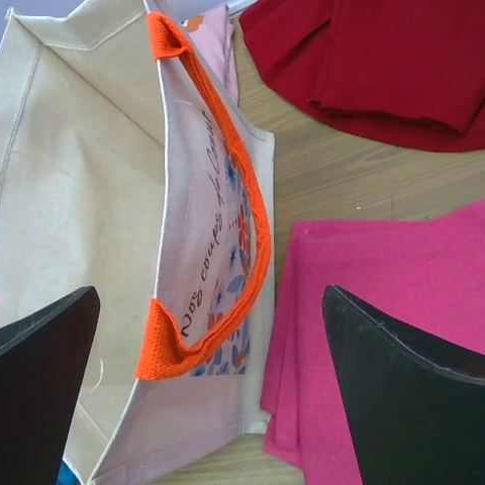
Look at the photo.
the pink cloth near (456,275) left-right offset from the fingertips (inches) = 8.2 right
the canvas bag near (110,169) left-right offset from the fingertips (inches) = 4.4 left
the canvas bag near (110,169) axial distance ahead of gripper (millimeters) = 253
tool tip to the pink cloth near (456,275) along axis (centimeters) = 11.7
